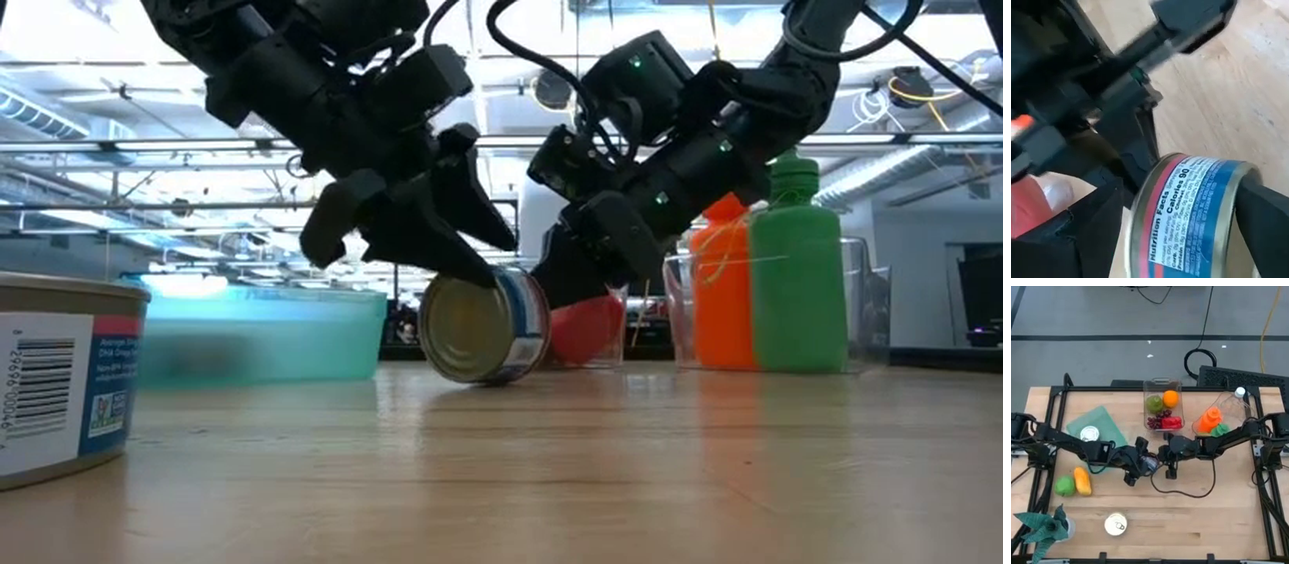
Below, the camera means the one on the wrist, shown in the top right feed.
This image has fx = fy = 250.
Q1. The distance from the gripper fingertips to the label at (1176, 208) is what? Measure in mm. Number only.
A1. 12

